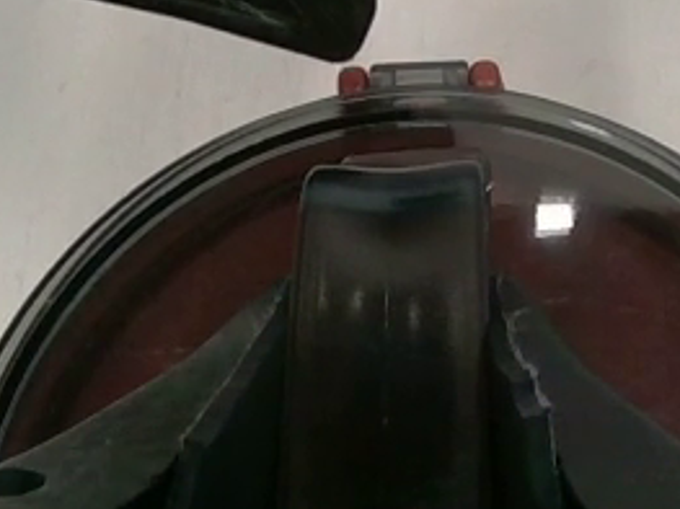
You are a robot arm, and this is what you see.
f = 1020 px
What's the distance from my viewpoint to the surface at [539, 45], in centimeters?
34.7 centimeters
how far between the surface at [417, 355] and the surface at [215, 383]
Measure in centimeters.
2.4 centimeters
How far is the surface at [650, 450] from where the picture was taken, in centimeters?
8.5 centimeters
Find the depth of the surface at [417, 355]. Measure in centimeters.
11.5 centimeters
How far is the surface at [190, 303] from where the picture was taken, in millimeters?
170 millimeters
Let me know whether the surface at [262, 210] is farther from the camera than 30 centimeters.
no
